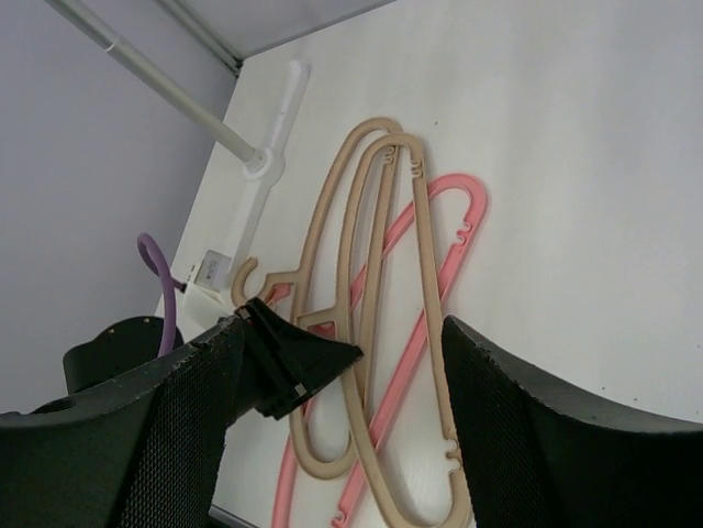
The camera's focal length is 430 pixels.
<question>camera distance: point column 218, row 205 less than point column 216, row 461?
(A) No
(B) Yes</question>
<answer>(A) No</answer>
<question>Is point column 205, row 261 at less than 23 centimeters from the camera?
(A) No
(B) Yes</question>
<answer>(A) No</answer>
<question>How far from the camera would you say point column 163, row 201 is?
(A) 43 centimeters
(B) 238 centimeters
(C) 75 centimeters
(D) 134 centimeters</question>
<answer>(C) 75 centimeters</answer>
<question>Compare the depth of point column 294, row 81 and point column 45, row 442; which is closer to the camera?
(A) point column 294, row 81
(B) point column 45, row 442</question>
<answer>(B) point column 45, row 442</answer>
<question>Along the viewing direction, how far away is point column 438, row 77?
(A) 105 centimeters
(B) 52 centimeters</question>
<answer>(B) 52 centimeters</answer>
<question>How far apart, point to point, are point column 216, row 461 and point column 45, row 442?
(A) 8 centimeters
(B) 5 centimeters</question>
<answer>(A) 8 centimeters</answer>
<question>What's the straight distance from point column 294, row 81 over to point column 205, row 261?
(A) 11 centimeters
(B) 21 centimeters
(C) 39 centimeters
(D) 74 centimeters</question>
<answer>(C) 39 centimeters</answer>
